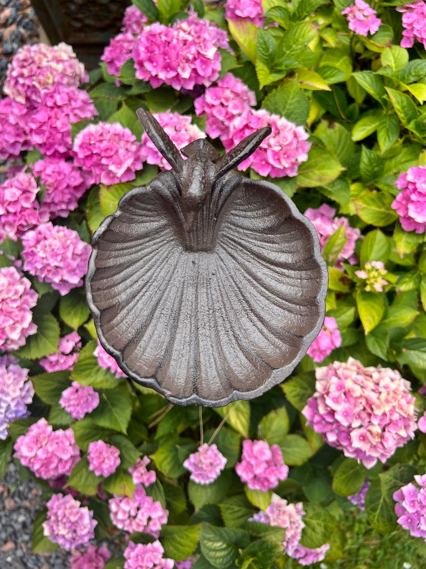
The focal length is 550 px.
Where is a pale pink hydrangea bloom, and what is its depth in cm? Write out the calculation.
Location: (362, 410)
Endpoints: (316, 386), (413, 436)
Size in the image = √((413 − 316)² + (436 − 386)²) = 109 px
Actual size ≈ 13.4 cm
Depth = focal length × actual size ÷ size in the image = 550 × 13.4 ÷ 109 = 67.6 cm
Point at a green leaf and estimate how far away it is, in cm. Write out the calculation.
Location: (113, 409)
Endpoints: (109, 428), (118, 386)
Size in the image = √((118 − 109)² + (428 − 386)²) = 43 px
Actual size ≈ 5.9 cm
Depth = focal length × actual size ÷ size in the image = 550 × 5.9 ÷ 43 = 75.5 cm
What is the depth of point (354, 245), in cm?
78.0
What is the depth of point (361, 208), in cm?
76.8
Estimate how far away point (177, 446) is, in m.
0.774
